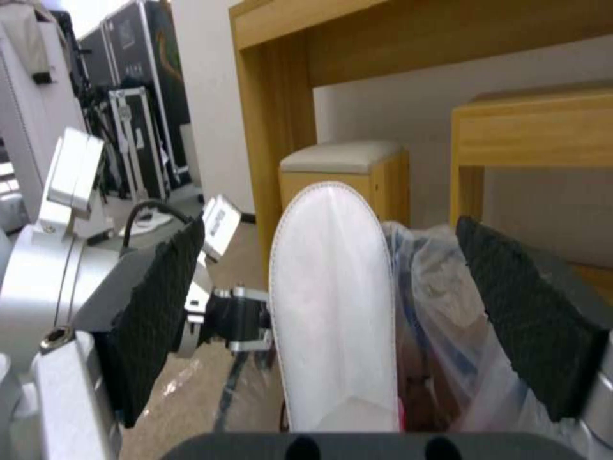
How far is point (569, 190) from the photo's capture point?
976 millimetres

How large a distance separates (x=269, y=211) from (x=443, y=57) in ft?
2.424

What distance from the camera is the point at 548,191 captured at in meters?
1.008

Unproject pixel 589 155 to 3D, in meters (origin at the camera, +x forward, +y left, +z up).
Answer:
(0.563, -0.510, 0.103)

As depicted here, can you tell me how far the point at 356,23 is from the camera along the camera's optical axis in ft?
3.925

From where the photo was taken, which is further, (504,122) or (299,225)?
(504,122)

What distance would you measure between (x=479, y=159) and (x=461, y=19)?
1.749ft

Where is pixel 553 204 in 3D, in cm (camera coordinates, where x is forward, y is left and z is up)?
(101.0, -80.0, 6.4)

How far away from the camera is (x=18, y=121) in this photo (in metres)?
1.815

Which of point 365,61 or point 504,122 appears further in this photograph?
point 365,61

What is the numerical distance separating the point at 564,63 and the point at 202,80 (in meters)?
1.830

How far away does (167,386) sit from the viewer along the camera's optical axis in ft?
2.964

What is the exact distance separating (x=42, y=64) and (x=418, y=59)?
2089 mm

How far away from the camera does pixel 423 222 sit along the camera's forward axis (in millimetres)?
1294

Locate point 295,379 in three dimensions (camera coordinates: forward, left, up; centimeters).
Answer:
(25.9, 1.0, -9.2)

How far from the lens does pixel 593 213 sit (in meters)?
0.956

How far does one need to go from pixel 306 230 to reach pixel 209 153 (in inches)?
79.99

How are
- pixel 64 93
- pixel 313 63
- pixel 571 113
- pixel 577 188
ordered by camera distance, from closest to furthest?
pixel 571 113
pixel 577 188
pixel 313 63
pixel 64 93

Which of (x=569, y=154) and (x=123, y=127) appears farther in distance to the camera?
(x=123, y=127)

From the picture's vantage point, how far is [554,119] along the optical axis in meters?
0.578

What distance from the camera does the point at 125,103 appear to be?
2.331 meters

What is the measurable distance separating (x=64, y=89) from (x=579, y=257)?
2.686 m

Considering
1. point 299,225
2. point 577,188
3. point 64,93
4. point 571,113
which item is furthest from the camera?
point 64,93
